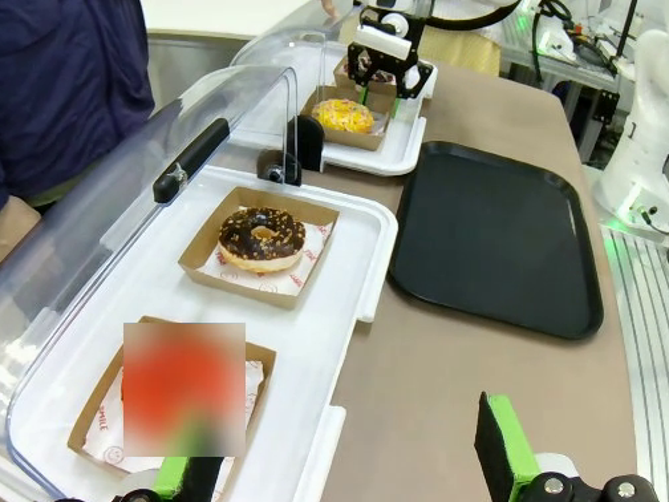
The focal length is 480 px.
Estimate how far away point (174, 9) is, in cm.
125.3
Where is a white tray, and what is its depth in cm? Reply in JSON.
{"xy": [308, 336], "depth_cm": 45.5}
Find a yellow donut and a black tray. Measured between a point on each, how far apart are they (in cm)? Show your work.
Yellow donut: at (341, 114), depth ≈ 70.4 cm
Black tray: at (491, 243), depth ≈ 57.3 cm
Offset in the image plane ≈ 26.9 cm
Depth offset = 70.4 - 57.3 = 13.1 cm
Straight-line distance = √(offset in the image plane² + depth offset²) = √(26.9² + 13.1²) = 29.9 cm
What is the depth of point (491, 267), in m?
0.54
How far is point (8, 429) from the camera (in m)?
0.20
